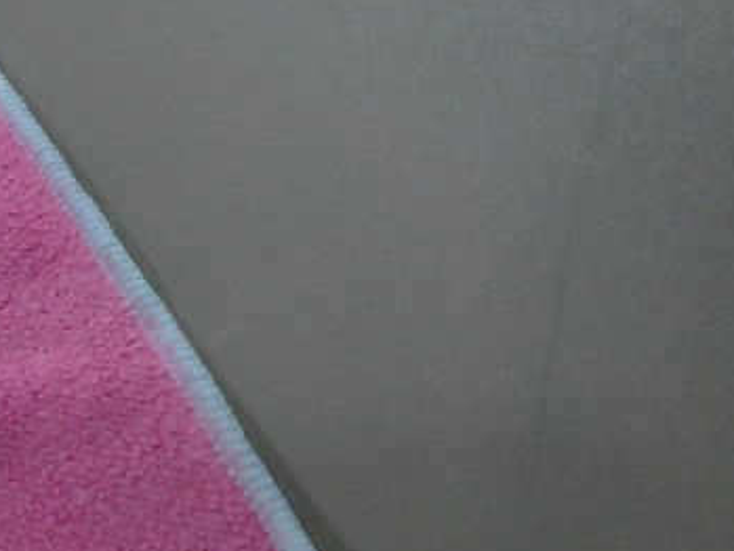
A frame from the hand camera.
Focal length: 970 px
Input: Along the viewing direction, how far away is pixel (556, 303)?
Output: Maybe 17.7 cm.
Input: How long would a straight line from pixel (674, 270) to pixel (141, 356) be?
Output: Straight line: 10.6 cm.
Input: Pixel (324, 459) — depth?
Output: Roughly 18.4 cm from the viewpoint.
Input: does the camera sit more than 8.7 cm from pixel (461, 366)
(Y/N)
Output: Y
